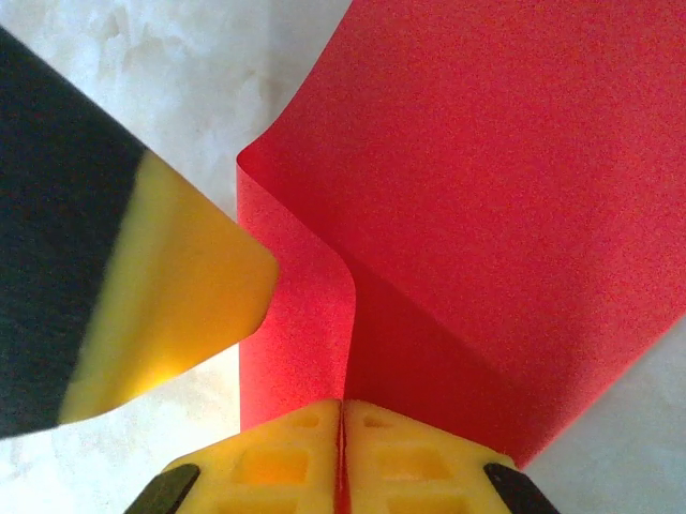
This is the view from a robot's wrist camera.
the sheet at (515, 214) depth: 0.081 metres
spatial distance the sheet at (515, 214) to the spot at (225, 322): 0.057 metres
distance camera to the spot at (610, 163): 0.074 metres
